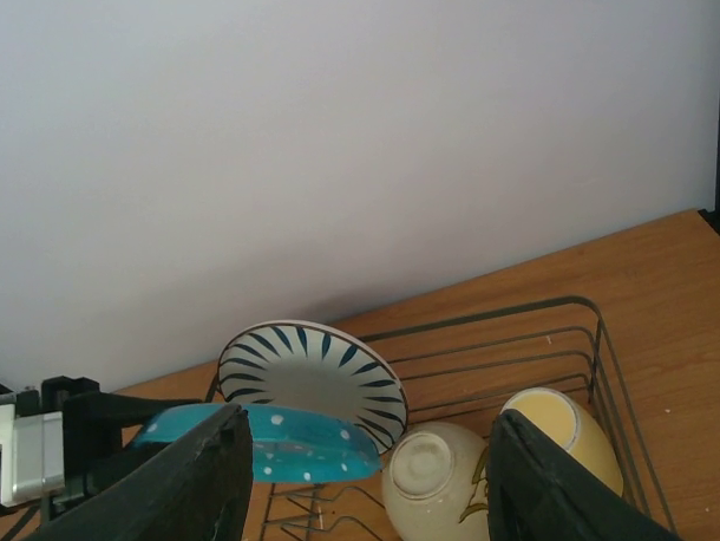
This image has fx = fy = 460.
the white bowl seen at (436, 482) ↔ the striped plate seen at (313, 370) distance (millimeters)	156
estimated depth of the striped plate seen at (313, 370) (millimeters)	460
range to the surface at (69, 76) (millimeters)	462
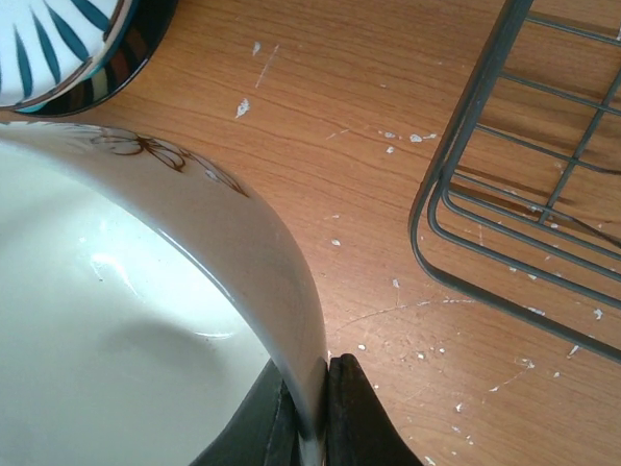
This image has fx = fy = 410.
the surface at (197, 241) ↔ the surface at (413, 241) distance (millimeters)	216
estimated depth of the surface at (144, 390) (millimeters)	128
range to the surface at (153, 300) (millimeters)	134
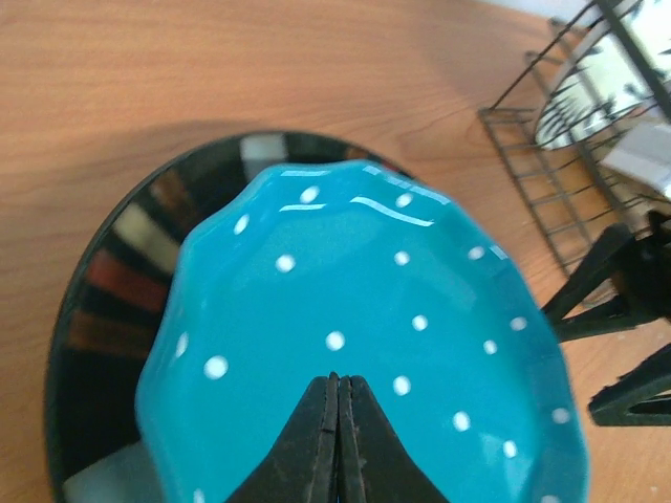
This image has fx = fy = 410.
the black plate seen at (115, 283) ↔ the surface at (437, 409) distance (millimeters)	138
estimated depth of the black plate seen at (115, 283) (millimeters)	134
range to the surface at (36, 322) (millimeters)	149
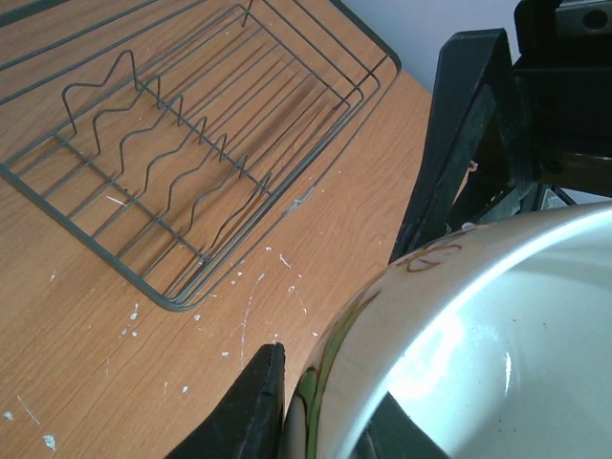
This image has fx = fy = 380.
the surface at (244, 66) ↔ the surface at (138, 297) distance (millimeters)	330
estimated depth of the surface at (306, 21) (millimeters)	579
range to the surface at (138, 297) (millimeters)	363
